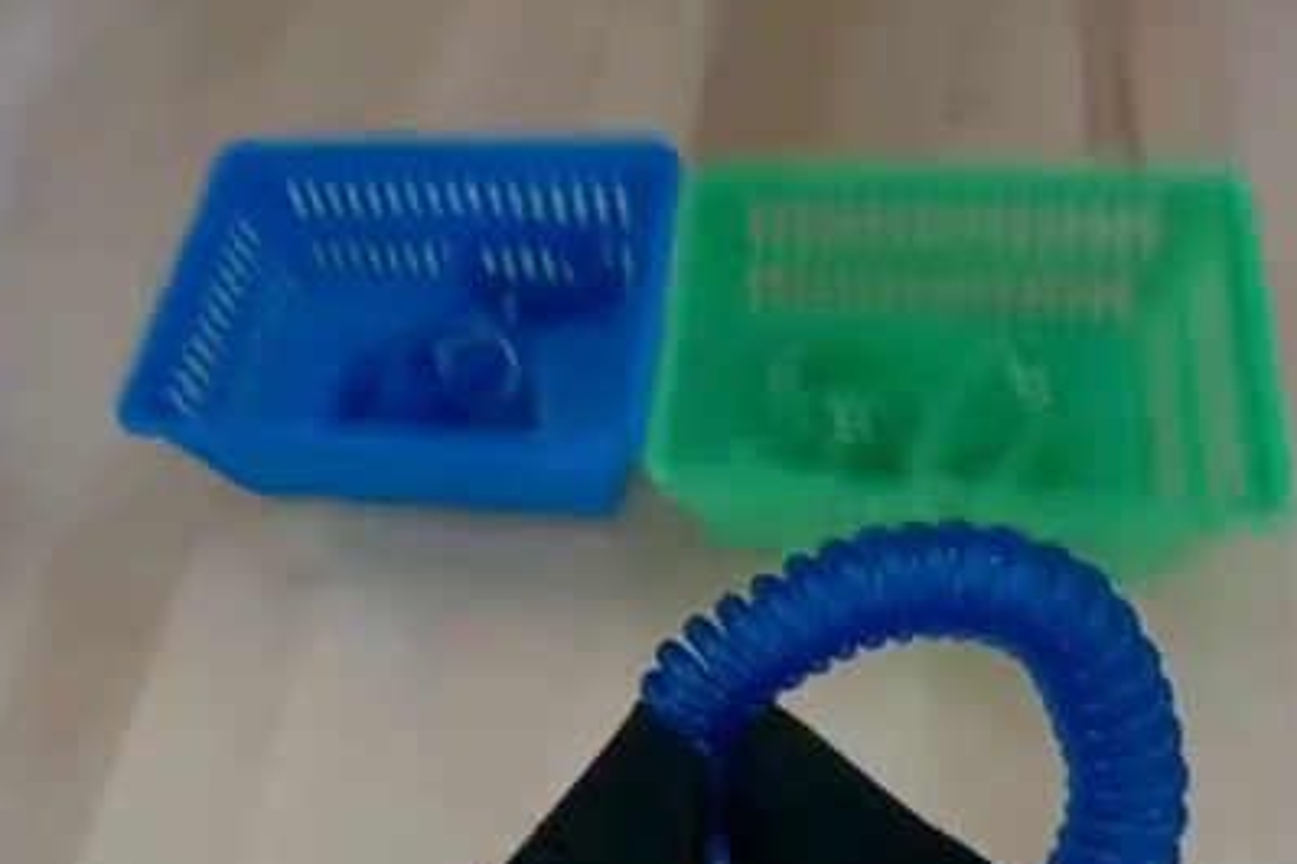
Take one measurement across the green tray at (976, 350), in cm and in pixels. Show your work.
Actual size ≈ 15.1 cm
Edges: (665, 355), (1274, 377)
Size in the image = √((1274 - 665)² + (377 - 355)²) = 609 px
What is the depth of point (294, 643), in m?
0.33
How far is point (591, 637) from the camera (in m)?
0.31
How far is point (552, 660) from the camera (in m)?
0.31
